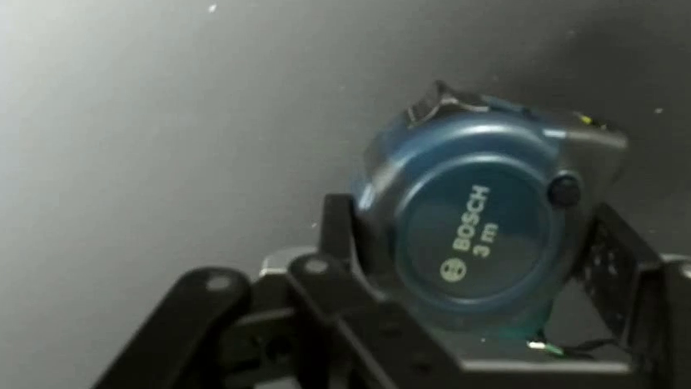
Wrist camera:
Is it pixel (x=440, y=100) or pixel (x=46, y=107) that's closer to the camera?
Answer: pixel (x=440, y=100)
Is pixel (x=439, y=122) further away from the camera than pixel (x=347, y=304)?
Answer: yep
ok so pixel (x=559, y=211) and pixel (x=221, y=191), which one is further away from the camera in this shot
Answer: pixel (x=221, y=191)
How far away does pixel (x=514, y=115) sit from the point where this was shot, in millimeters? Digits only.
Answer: 141
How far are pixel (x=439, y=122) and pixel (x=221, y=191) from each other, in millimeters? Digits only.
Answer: 141
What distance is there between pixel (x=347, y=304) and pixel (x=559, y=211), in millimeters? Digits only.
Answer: 66
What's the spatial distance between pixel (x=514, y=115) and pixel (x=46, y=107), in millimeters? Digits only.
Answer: 206
